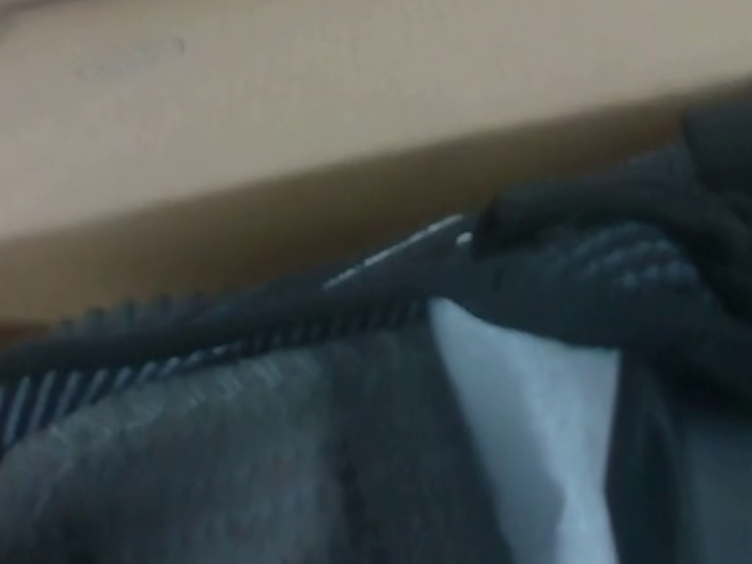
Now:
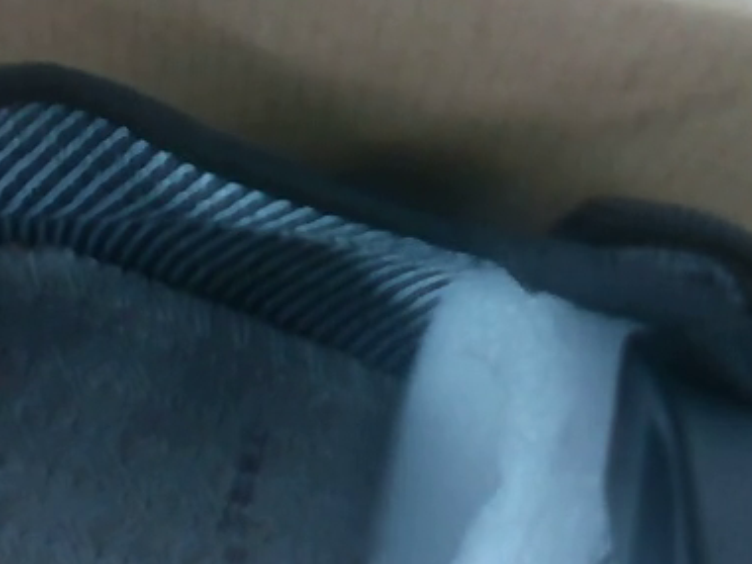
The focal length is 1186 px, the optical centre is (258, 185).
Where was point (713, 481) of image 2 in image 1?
on the gripper
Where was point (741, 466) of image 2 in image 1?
on the gripper
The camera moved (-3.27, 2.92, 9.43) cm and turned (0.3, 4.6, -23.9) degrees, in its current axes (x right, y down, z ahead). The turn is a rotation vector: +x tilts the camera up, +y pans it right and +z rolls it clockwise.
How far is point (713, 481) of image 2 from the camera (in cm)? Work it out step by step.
Same point in image 1: it moves with the camera, so can't triangulate
Depth ≈ 8.6 cm
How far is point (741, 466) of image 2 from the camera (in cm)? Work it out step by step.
Same point in image 1: it moves with the camera, so can't triangulate
Depth ≈ 8.7 cm
